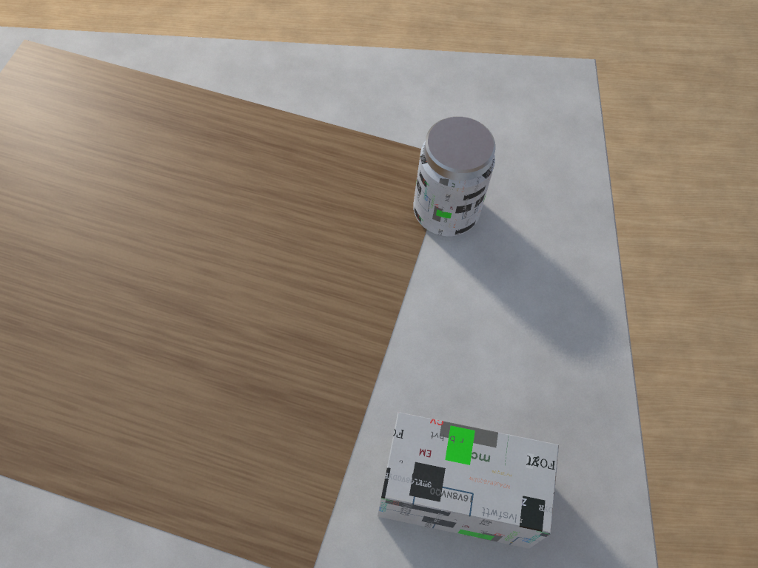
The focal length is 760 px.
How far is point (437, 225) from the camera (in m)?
0.708
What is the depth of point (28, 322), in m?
0.672
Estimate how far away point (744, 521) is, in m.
1.290
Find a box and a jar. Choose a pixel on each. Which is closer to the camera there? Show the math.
Box: at (470, 481), depth ~ 55.0 cm
Jar: at (454, 175), depth ~ 64.0 cm
Comparison: 55.0 < 64.0
Closer to the camera: box
